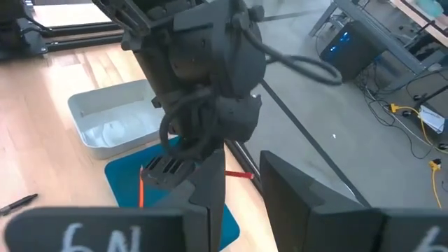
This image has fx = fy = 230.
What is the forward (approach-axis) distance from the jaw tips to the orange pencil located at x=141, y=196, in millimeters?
Close to 299 millimeters.
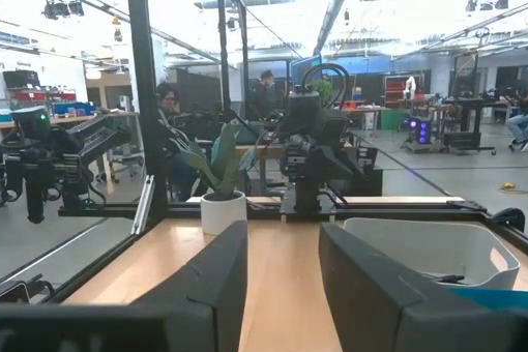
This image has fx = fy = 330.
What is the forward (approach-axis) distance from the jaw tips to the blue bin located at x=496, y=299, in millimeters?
Close to 183 millimeters.
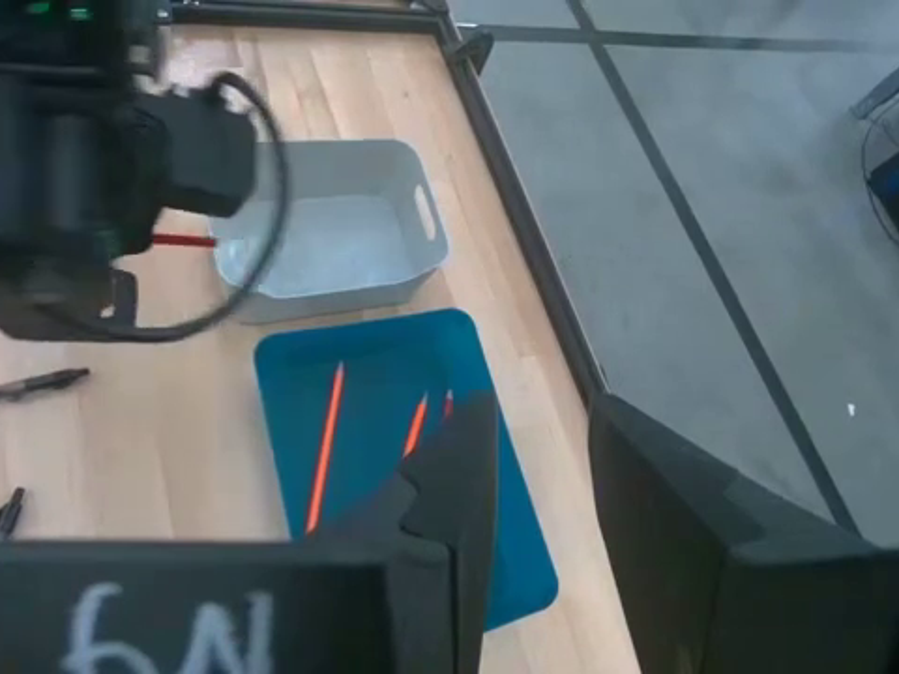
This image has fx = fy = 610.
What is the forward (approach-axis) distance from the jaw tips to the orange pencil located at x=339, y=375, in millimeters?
Close to 393 millimeters.
